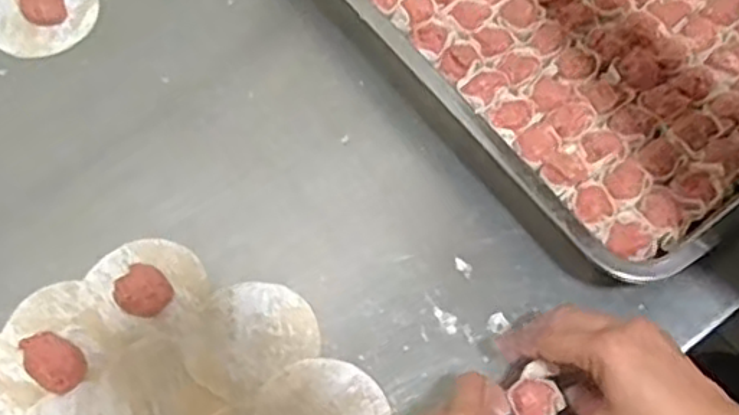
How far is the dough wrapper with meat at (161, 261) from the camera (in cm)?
54.8
